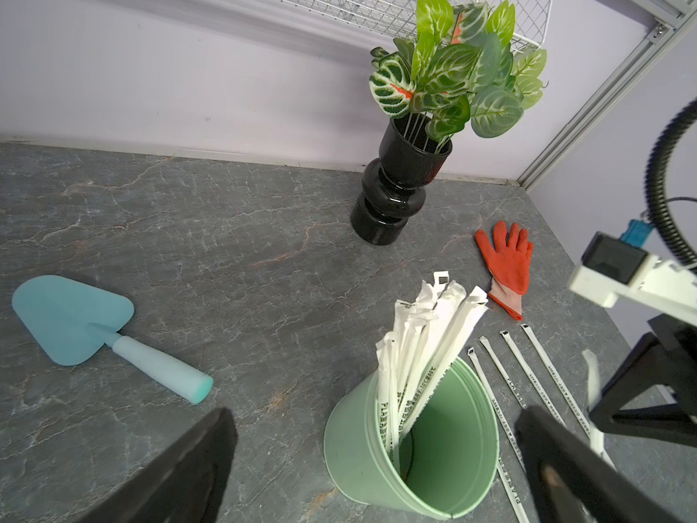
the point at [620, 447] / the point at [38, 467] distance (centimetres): 70.0
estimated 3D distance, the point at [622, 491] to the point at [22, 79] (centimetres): 61.6
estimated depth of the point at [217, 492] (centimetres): 9.0
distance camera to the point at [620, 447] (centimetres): 42.3
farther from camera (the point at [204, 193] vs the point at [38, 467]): point at [204, 193]
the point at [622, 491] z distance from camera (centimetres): 5.8
